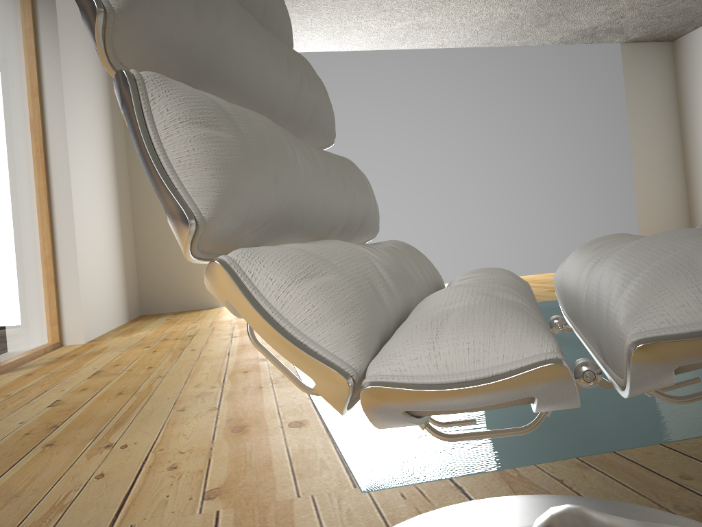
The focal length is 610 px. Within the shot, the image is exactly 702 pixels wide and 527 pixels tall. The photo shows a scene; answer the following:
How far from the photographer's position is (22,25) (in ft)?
11.4

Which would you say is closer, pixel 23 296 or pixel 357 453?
pixel 357 453

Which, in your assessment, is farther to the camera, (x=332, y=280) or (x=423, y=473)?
(x=423, y=473)

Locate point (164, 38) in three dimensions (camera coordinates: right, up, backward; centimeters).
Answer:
(-15, 16, -47)

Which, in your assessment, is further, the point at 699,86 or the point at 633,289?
the point at 699,86

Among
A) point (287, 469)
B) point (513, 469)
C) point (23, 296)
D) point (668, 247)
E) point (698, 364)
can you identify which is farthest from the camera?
point (23, 296)

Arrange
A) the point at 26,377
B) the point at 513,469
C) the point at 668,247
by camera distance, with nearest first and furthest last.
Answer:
the point at 668,247, the point at 513,469, the point at 26,377

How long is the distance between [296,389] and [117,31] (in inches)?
58.5

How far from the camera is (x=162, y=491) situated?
3.48ft

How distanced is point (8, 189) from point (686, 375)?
304 centimetres

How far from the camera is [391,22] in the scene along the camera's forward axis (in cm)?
551

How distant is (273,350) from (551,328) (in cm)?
204

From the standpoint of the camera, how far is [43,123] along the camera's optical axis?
12.0ft

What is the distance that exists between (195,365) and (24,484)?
4.15 feet

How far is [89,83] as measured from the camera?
14.5 ft

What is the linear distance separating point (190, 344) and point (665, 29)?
19.6ft

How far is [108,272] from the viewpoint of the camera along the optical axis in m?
4.49

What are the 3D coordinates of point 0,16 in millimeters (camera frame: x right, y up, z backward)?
(-1818, 1183, -3150)

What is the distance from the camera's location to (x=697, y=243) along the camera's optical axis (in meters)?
0.38

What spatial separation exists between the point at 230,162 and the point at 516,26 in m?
6.10

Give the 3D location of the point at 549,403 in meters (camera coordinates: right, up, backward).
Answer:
(0.12, -0.09, -0.36)

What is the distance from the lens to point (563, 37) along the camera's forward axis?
6361mm

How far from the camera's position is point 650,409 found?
1278 millimetres
